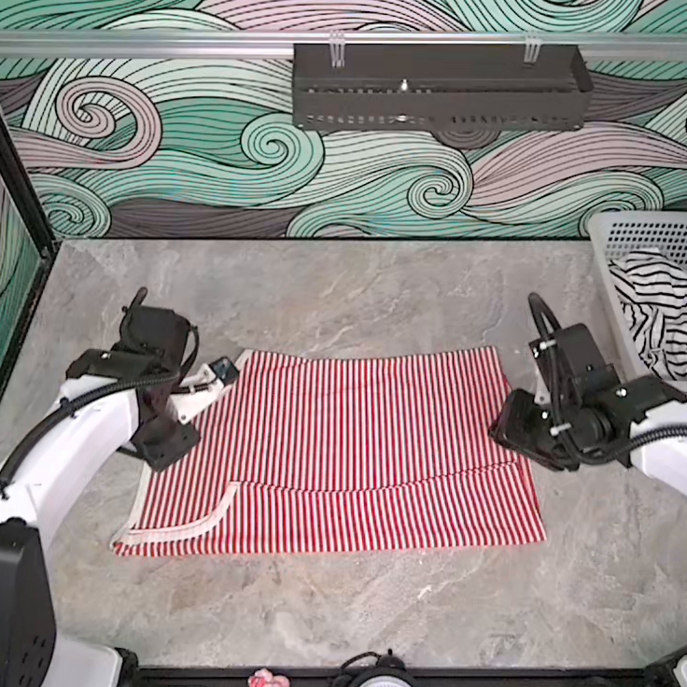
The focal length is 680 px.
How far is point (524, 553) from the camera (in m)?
0.88
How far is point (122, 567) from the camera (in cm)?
86.6
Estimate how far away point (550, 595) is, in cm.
84.1
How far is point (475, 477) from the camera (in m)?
0.93
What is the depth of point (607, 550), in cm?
87.7
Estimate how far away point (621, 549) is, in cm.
87.9
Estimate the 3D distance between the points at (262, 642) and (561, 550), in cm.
39.4
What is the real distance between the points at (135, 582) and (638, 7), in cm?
102.0
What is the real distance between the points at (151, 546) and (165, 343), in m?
0.32
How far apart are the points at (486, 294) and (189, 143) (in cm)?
56.4
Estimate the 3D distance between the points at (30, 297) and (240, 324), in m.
0.41
